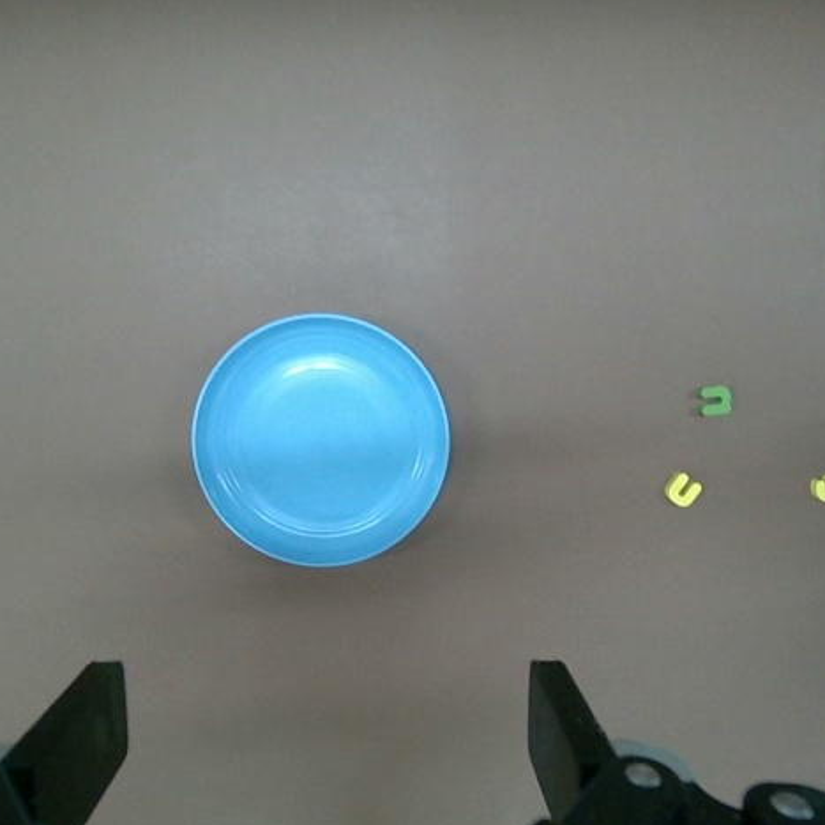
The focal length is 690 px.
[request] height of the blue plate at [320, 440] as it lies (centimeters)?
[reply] 2.0 cm
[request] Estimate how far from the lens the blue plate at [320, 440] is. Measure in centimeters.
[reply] 54.6 cm
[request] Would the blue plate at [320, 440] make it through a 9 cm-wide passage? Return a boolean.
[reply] false
